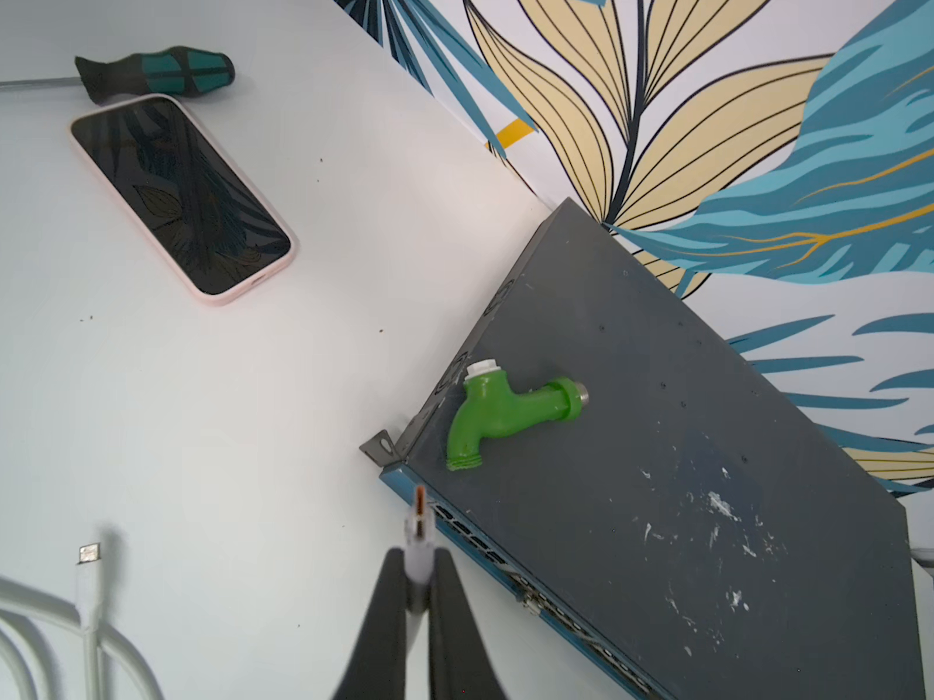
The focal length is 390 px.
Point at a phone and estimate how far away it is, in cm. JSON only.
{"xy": [220, 235], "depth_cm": 27.0}
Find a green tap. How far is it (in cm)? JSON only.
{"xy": [497, 413], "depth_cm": 23.4}
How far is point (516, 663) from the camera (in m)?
0.252
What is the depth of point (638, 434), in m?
0.299
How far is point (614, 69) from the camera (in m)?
0.335
